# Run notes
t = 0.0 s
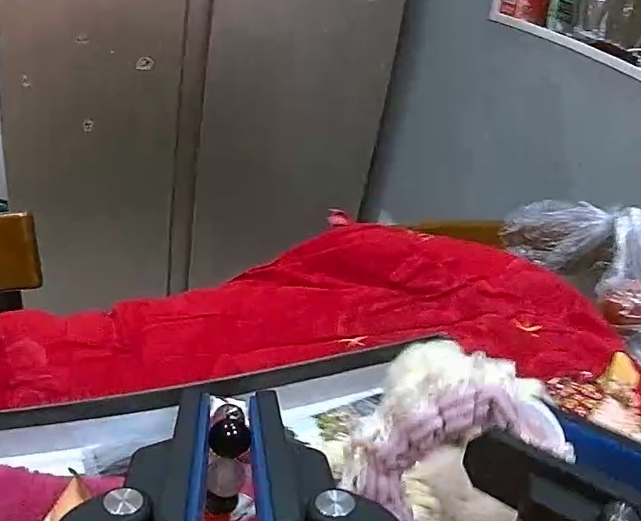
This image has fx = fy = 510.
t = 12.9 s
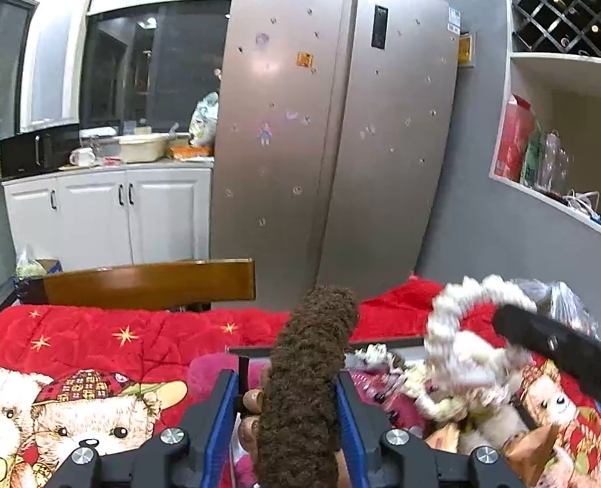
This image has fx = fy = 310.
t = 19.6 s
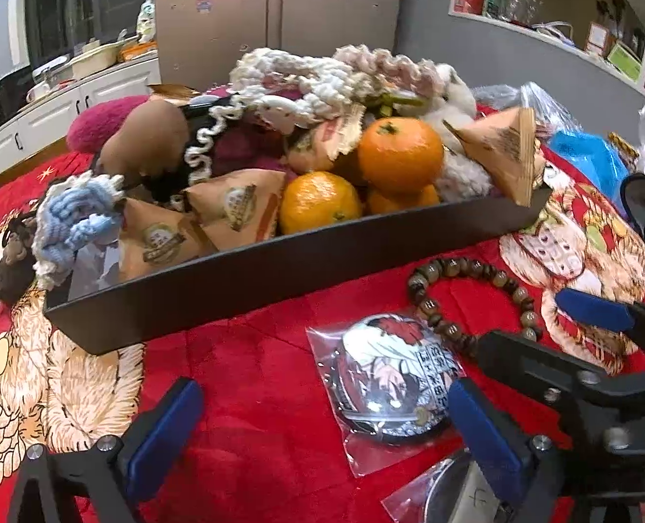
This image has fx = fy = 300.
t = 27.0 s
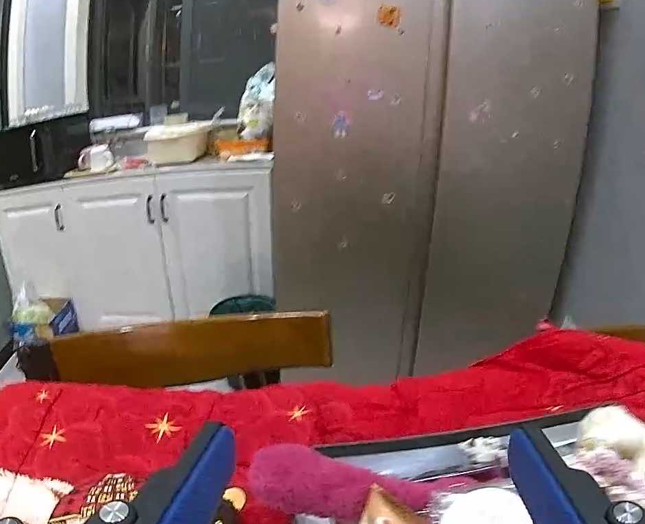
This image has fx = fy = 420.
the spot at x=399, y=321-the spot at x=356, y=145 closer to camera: the spot at x=356, y=145
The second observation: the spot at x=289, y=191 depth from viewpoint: 44.4 inches
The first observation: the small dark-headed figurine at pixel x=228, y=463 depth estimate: 4.4 inches
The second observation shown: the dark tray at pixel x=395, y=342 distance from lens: 13.1 inches
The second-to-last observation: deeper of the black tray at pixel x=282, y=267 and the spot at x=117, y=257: the spot at x=117, y=257
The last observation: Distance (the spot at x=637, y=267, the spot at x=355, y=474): 41.9 inches
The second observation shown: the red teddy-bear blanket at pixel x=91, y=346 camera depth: 11.3 inches
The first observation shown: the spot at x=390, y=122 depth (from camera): 50.9 inches
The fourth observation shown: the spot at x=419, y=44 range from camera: 37.6 inches
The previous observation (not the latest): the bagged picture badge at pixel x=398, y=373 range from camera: 4.3 inches
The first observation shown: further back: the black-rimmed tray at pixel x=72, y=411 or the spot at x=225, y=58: the spot at x=225, y=58
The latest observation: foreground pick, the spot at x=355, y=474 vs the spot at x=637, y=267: the spot at x=355, y=474
